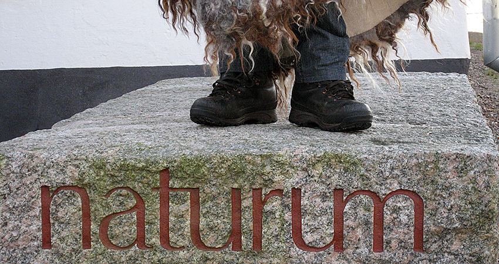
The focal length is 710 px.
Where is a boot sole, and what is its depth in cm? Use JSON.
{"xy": [238, 121], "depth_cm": 207.6}
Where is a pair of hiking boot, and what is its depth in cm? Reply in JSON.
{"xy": [264, 110], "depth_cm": 213.4}
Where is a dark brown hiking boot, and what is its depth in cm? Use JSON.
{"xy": [238, 101], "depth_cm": 205.7}
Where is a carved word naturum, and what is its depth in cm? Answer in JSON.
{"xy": [235, 219], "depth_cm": 182.4}
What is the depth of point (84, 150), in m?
1.825
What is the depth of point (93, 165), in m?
1.808
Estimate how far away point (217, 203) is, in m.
1.815
